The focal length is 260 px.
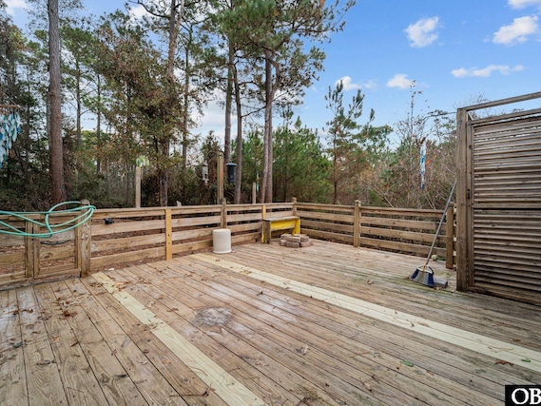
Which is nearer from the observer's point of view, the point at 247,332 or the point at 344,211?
the point at 247,332

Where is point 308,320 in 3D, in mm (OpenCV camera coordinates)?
(344, 1063, 2389)

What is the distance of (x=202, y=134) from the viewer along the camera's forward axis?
9247 millimetres

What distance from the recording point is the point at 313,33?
6862 millimetres

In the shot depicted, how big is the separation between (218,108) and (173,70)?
219 centimetres

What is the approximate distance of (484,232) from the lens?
2.97m

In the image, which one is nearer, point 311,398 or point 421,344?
point 311,398

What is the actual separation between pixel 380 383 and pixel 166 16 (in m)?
10.8

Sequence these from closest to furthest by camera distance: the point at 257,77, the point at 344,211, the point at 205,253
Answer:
the point at 205,253, the point at 344,211, the point at 257,77

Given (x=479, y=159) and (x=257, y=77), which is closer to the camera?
(x=479, y=159)

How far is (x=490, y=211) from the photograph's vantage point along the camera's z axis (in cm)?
295

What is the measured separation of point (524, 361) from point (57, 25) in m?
9.69

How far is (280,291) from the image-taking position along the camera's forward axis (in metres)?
3.12

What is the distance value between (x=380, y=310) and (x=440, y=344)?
2.12 ft

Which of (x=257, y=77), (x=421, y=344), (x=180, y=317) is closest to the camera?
(x=421, y=344)

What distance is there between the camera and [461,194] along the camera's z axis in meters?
3.12

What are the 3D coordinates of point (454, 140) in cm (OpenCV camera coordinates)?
(438, -149, 626)

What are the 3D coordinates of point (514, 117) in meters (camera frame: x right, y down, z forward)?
(2.59, -0.91, 2.79)

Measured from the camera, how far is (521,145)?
109 inches

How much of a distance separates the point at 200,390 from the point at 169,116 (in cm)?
666

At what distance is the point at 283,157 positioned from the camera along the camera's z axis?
8895mm

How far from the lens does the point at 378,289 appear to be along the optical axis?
10.5ft

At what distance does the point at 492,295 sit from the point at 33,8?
44.5 ft
